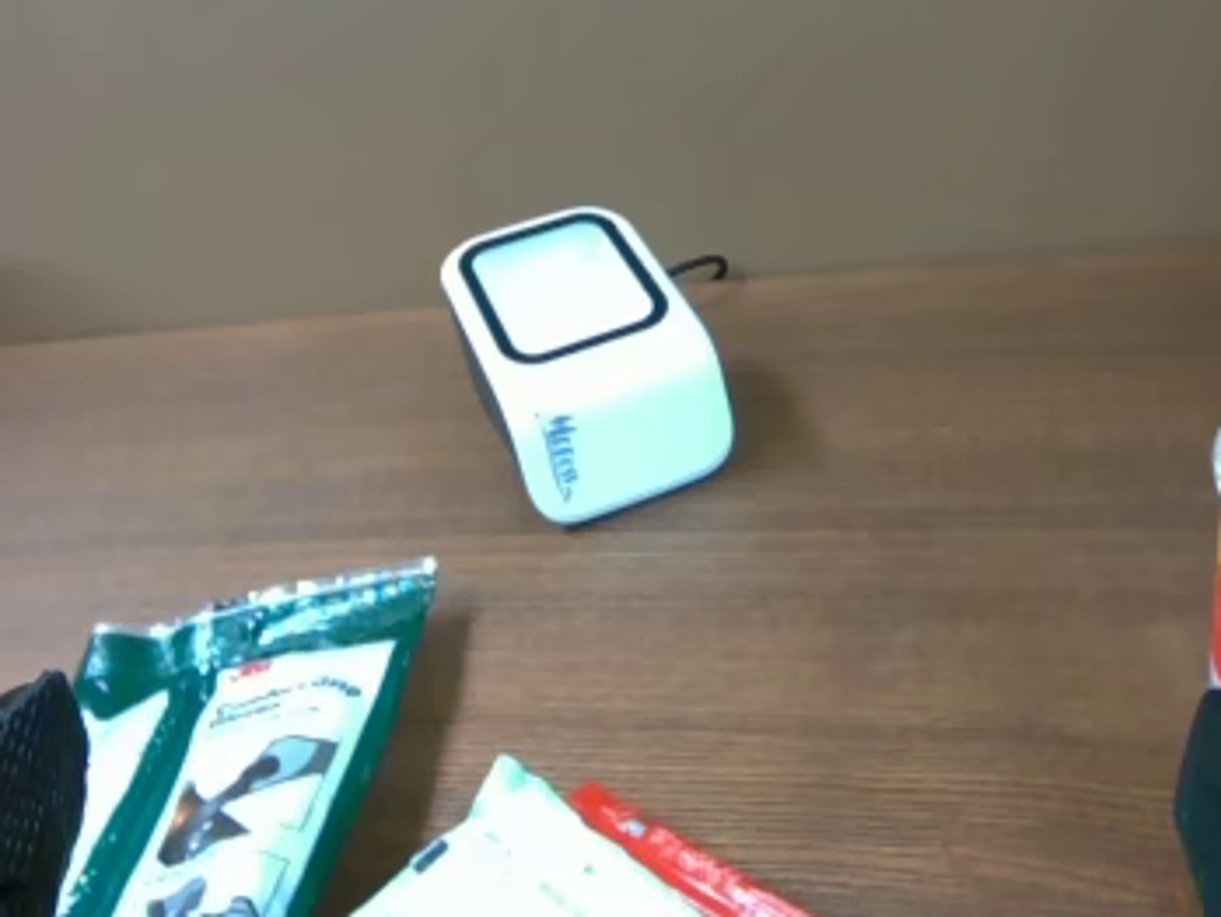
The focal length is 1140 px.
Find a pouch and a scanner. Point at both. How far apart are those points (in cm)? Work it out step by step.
Pouch: pixel (540, 887), depth ≈ 27.3 cm
Scanner: pixel (589, 365), depth ≈ 44.2 cm
Gap in the image plane ≈ 12.0 cm
Depth gap = 44.2 - 27.3 = 16.9 cm
Straight-line distance = sqrt(gap in the image plane^2 + depth gap^2) = sqrt(12.0^2 + 16.9^2) = 20.7 cm
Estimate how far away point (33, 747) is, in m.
0.087
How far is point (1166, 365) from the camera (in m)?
0.477
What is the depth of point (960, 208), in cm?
60.1
